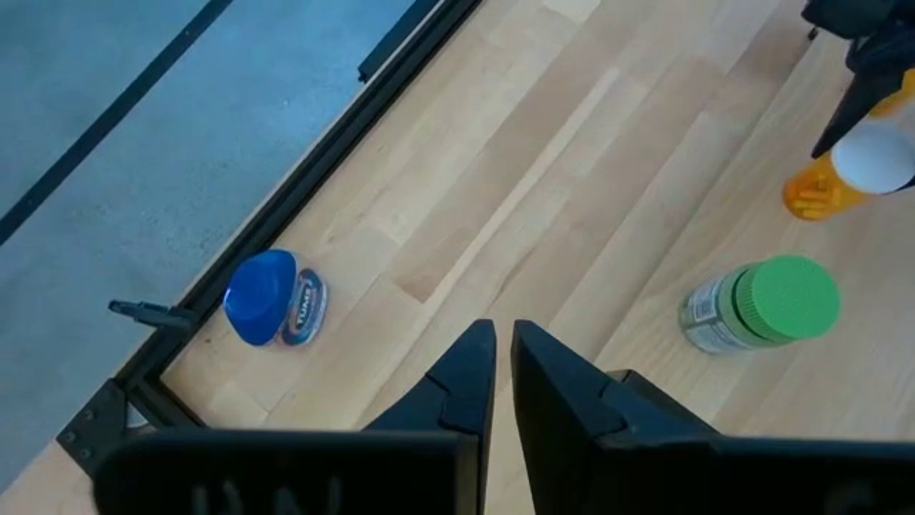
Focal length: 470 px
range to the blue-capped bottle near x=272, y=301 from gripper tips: 0.250 m
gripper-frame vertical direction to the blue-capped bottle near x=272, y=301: down
